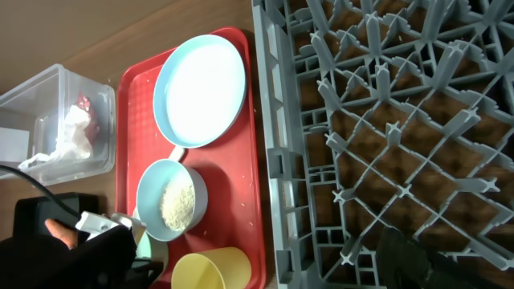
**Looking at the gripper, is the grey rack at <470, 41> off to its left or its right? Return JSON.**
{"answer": "right"}

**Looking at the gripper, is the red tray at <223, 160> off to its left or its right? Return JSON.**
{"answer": "left"}

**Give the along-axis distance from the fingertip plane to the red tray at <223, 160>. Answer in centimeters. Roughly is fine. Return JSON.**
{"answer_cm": 28}

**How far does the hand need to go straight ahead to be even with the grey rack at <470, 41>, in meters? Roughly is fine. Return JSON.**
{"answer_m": 0.21}

